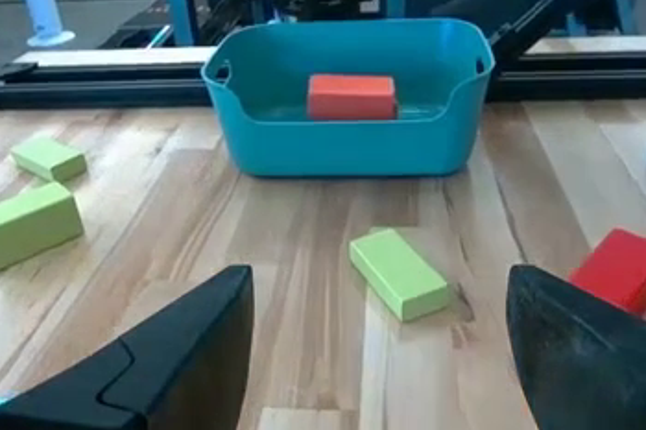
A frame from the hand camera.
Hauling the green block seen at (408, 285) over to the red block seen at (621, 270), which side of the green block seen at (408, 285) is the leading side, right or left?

right

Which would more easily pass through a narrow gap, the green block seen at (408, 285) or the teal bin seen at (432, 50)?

the green block

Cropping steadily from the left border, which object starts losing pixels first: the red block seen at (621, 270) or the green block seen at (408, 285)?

the green block

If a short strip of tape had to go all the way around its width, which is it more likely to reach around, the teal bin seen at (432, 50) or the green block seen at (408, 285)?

the green block

